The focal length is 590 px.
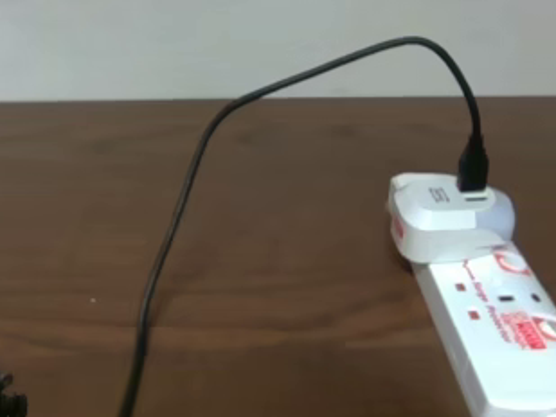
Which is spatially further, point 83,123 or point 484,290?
point 83,123

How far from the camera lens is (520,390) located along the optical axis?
27.3cm

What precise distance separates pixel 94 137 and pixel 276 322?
29.8cm

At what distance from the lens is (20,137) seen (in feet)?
1.795

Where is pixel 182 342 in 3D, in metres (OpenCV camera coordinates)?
(-0.053, 0.075, 0.329)

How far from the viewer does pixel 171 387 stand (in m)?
0.304

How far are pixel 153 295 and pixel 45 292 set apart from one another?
6.8 cm

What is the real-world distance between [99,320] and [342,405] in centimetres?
14.9

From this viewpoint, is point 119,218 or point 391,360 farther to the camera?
point 119,218

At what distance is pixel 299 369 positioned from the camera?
1.026 feet

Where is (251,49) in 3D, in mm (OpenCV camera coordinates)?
(-28, -164, 596)

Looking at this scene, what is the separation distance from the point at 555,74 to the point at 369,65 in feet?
0.685

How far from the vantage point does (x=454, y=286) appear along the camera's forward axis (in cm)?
33.2

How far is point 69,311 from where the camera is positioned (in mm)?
351

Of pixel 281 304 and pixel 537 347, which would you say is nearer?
pixel 537 347

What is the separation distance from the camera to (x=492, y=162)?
0.502 m

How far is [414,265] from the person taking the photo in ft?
1.220
